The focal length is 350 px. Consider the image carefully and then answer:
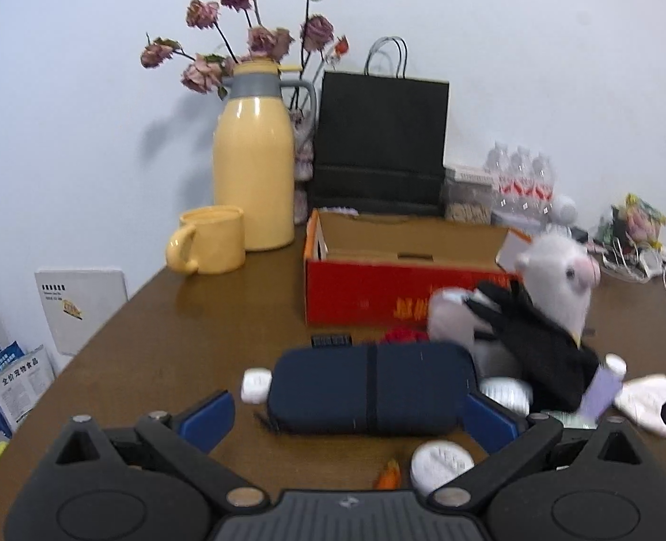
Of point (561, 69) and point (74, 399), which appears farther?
point (561, 69)

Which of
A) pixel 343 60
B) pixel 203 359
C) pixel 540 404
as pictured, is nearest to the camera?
pixel 540 404

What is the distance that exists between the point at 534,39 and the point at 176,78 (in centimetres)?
87.6

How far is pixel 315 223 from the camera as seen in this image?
45.4cm

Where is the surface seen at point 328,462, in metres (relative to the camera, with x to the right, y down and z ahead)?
(-0.004, 0.118, 0.195)

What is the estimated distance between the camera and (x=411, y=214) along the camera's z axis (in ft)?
2.284

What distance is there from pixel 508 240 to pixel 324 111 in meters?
0.417

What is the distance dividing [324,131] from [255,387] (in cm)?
54.8

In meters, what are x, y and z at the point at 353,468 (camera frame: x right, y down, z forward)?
(0.012, 0.121, 0.191)

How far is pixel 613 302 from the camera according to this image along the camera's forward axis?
0.453 m

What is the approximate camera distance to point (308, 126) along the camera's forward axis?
633 mm

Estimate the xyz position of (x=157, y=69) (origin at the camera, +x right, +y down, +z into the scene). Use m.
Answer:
(-0.438, -0.513, 0.694)

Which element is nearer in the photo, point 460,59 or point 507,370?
point 507,370

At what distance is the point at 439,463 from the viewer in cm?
18.3

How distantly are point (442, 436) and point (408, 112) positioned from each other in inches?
23.63

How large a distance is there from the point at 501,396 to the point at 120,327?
36.6 centimetres

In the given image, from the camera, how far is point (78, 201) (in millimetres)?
811

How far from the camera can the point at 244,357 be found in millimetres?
297

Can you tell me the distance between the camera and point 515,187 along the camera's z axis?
2.388 feet

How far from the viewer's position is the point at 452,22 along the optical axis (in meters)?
0.639

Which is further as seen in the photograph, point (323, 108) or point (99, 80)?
point (99, 80)

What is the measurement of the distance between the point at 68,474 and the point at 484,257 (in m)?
0.600

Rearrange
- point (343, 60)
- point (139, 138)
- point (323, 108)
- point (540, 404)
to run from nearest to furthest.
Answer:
point (540, 404) → point (323, 108) → point (343, 60) → point (139, 138)
